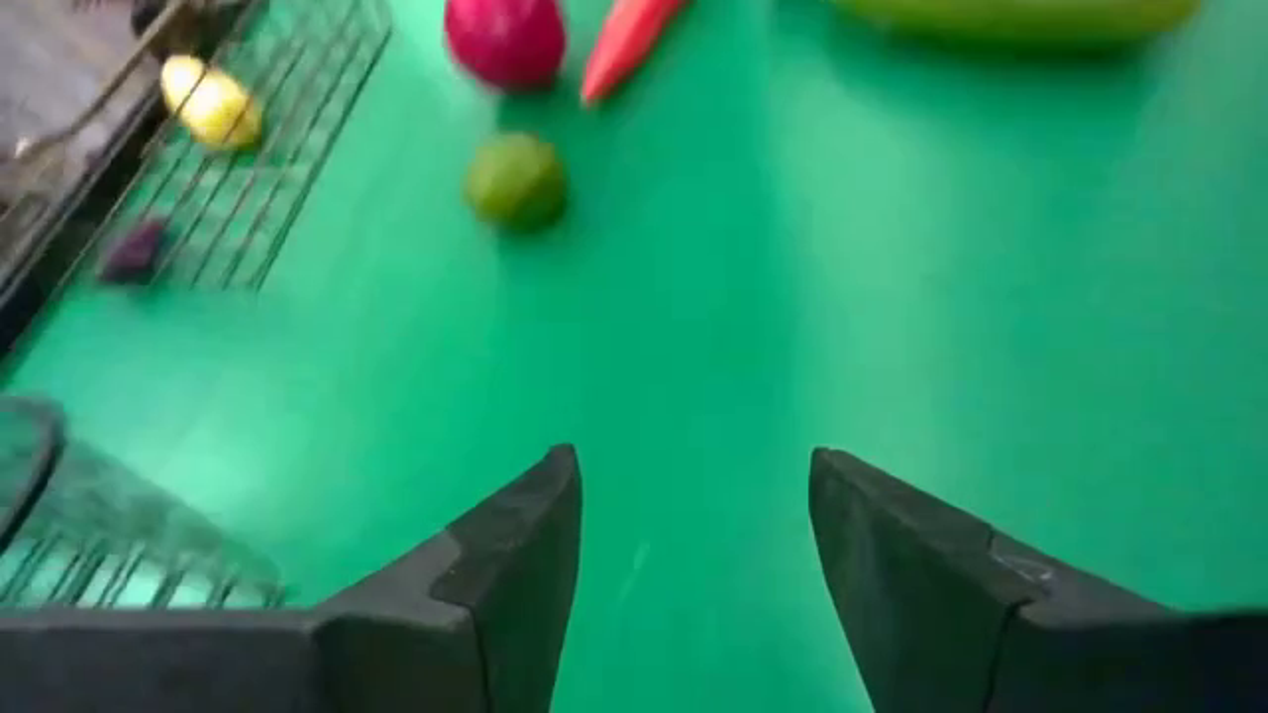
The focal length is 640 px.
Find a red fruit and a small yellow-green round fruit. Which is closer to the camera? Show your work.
Red fruit: pixel (504, 32), depth ≈ 34.8 cm
Small yellow-green round fruit: pixel (518, 181), depth ≈ 31.0 cm
Depths: 31.0 < 34.8
Answer: small yellow-green round fruit
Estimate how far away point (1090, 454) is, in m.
0.218
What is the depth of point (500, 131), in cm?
37.9
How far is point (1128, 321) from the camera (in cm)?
23.8
